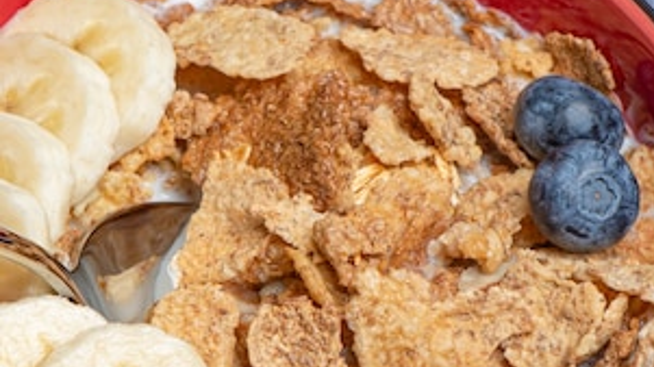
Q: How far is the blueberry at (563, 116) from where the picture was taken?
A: 0.505 metres.
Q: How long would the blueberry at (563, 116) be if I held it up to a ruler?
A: 0.017 metres.
